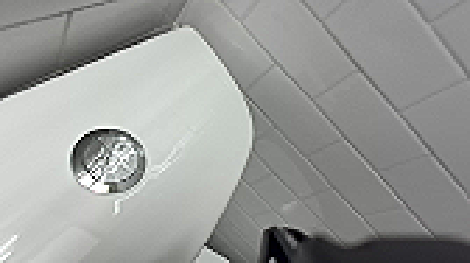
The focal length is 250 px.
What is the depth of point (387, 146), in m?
0.36
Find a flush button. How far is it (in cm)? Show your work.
Pixel: (107, 160)
Edges: (107, 130), (107, 194)
Apparent size = 194 - 130 = 64 px
Physical size ≈ 5.6 cm
Distance = focal length × physical size / apparent size = 250 × 5.6 / 64 = 21.9 cm
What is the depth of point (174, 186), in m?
0.23
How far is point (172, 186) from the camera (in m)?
0.23
